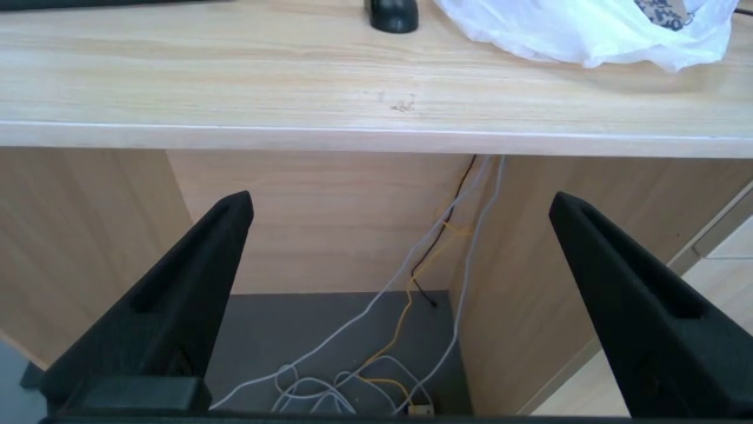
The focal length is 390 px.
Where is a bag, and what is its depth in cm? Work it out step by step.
Position in the image: (590, 33)
Endpoints: (467, 35), (728, 35)
Apparent size = 728 - 467 = 261 px
Actual size ≈ 23.4 cm
Distance = focal length × actual size / apparent size = 390 × 23.4 / 261 = 35.0 cm
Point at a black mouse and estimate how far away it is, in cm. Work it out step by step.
Position in the image: (395, 21)
Endpoints: (370, 17), (418, 17)
Apparent size = 418 - 370 = 48 px
Actual size ≈ 4.9 cm
Distance = focal length × actual size / apparent size = 390 × 4.9 / 48 = 39.8 cm
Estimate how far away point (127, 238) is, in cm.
67.0
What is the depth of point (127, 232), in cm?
67.1
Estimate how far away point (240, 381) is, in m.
1.082
